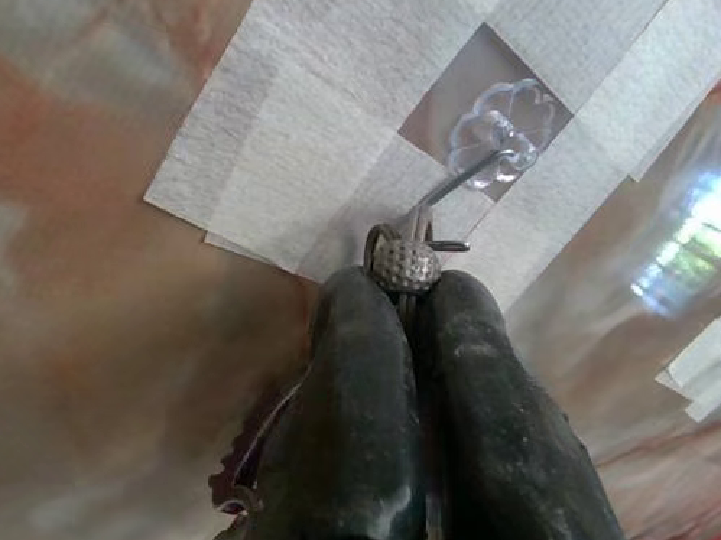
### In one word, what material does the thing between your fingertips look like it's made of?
Metal

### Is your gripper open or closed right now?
It is nearly closed, with its fingertips pinched around something small.

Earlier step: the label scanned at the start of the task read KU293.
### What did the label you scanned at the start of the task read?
KU293

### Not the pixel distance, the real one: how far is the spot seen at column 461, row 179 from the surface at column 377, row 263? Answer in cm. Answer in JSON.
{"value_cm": 2.4}

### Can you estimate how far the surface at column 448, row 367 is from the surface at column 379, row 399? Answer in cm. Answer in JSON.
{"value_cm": 1.4}

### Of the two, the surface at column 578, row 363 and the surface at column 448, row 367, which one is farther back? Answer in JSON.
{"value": "surface at column 578, row 363"}

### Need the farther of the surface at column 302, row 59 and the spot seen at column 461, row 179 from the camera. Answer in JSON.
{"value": "spot seen at column 461, row 179"}

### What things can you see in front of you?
I can see a bent metal piece with a dimpled ball, a clear scalloped plastic piece, strips of whitish tape and a glossy brownish surface.

